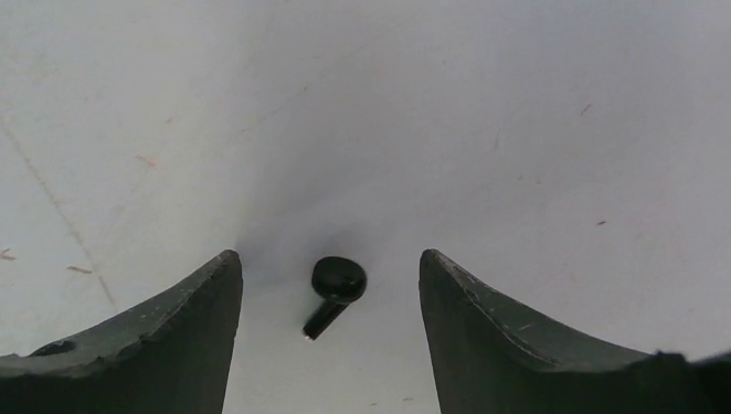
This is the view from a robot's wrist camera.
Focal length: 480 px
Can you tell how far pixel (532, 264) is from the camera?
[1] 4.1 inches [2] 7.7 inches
2
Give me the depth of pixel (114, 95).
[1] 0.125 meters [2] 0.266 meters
1
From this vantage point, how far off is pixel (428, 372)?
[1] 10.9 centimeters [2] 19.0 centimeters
2
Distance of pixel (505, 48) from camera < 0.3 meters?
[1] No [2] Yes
2
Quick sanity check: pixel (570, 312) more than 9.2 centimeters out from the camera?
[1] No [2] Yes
2
